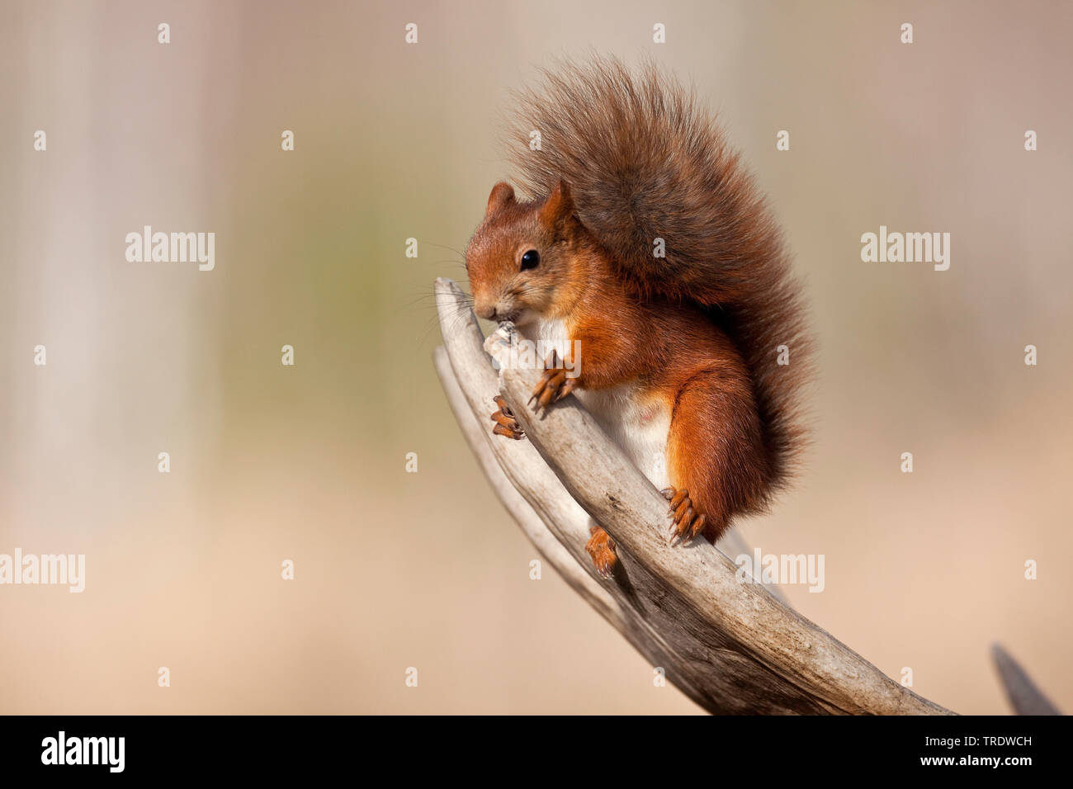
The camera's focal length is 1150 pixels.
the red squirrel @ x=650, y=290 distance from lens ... 0.49 meters.
